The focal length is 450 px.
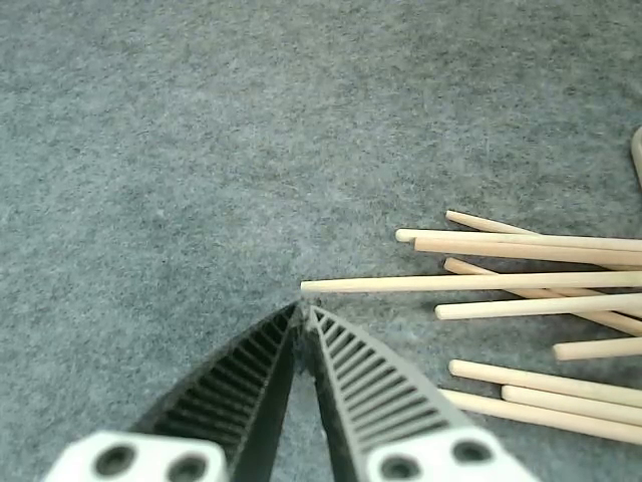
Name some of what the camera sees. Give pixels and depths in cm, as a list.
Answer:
- loose chopsticks (522,285): 17.2 cm

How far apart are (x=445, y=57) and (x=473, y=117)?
4.6cm

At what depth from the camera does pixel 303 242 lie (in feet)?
0.665

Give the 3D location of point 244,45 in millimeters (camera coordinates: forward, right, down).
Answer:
(275, -46, -116)

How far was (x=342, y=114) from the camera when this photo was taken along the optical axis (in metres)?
0.237

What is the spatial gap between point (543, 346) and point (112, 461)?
15.0 cm

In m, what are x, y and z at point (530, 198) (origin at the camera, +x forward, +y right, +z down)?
(0.198, 0.091, -0.017)

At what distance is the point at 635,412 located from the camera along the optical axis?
0.149m

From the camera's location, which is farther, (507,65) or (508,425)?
(507,65)

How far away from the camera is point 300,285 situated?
0.631 feet

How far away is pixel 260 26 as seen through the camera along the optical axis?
282 millimetres

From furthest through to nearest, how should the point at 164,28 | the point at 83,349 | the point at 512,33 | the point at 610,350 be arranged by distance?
the point at 164,28 > the point at 512,33 > the point at 83,349 > the point at 610,350

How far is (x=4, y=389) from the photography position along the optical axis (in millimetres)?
189

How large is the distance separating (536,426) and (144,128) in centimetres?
23.3

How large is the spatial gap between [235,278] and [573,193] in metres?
0.151

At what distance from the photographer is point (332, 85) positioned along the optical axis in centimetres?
24.9

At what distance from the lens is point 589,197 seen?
194 mm

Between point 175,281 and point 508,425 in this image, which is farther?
point 175,281
